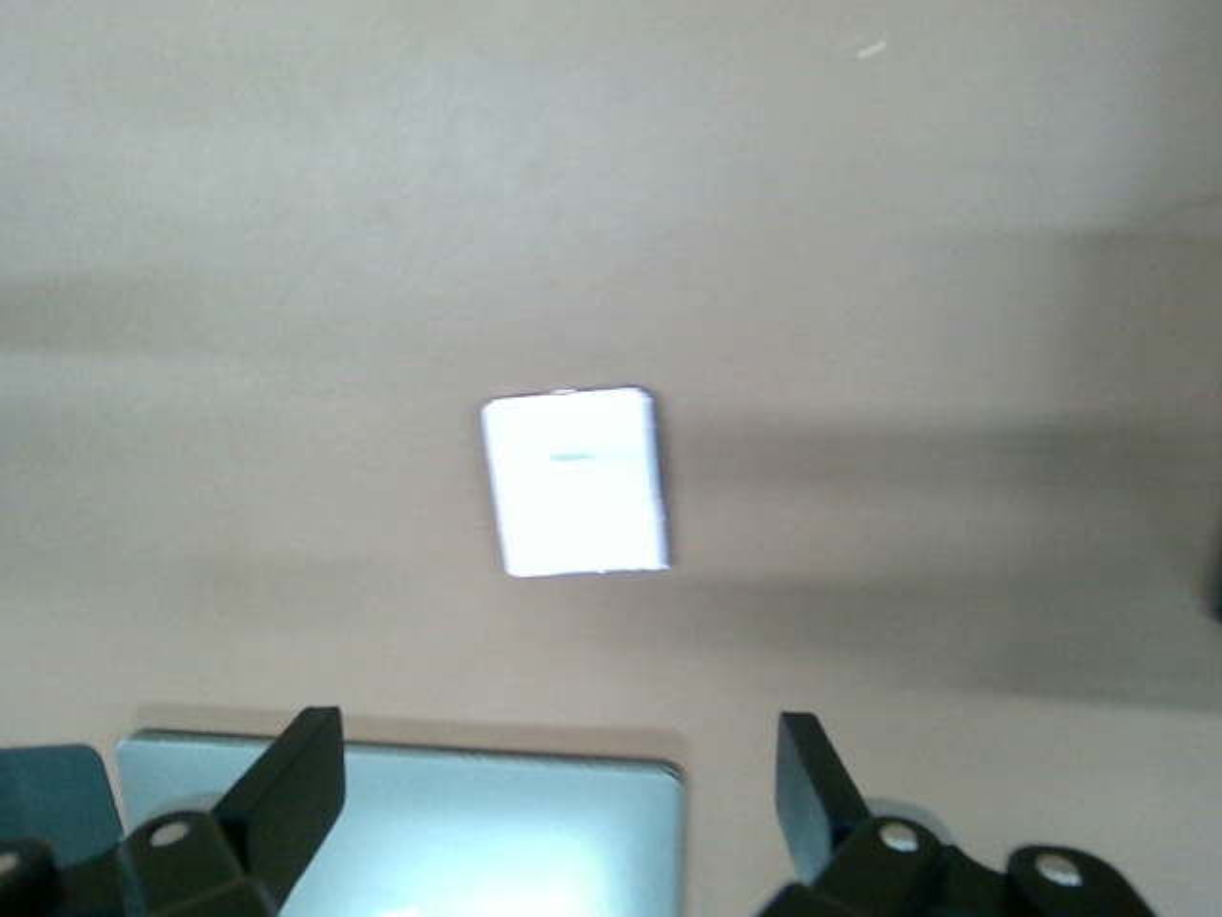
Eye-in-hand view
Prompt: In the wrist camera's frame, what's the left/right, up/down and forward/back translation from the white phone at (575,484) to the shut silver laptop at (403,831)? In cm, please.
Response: 9.5 cm to the left / 18.9 cm down / 4.4 cm forward

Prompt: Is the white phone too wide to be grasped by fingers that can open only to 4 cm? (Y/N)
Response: Y

